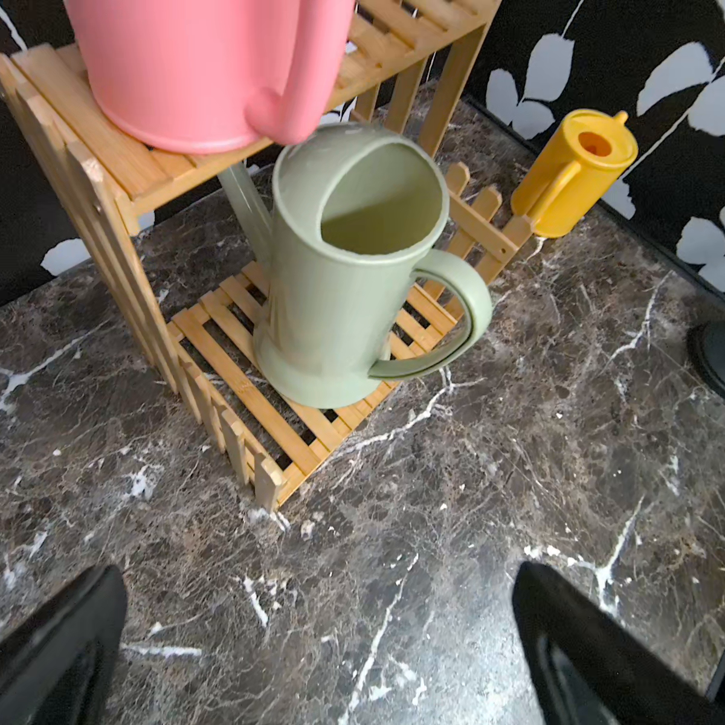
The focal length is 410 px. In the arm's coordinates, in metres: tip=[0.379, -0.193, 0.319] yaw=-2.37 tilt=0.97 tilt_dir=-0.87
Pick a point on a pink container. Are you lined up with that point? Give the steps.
Pink container: at (208, 74)
Spot straight below the gripper: (282, 586)
Error right in the image ~ -0.041 m
Error up in the image ~ 0.156 m
Image right, in the arm's axes = (cos(yaw), sin(yaw)) = (cos(-2.37), sin(-2.37)) = (-0.717, -0.697)
Image up, in the arm's axes = (-sin(yaw), cos(yaw)) = (0.697, -0.717)
Move = error right * image right + error up * image up = -0.041 * (-0.717, -0.697) + 0.156 * (0.697, -0.717) = (0.138, -0.083) m
New position = tip + move = (0.379, -0.193) + (0.138, -0.083) = (0.517, -0.276) m
Distance to move = sqrt(0.138**2 + (-0.083)**2) = 0.161 m
Lined up (within 0.02 m)? 0.161 >= 0.02, so no
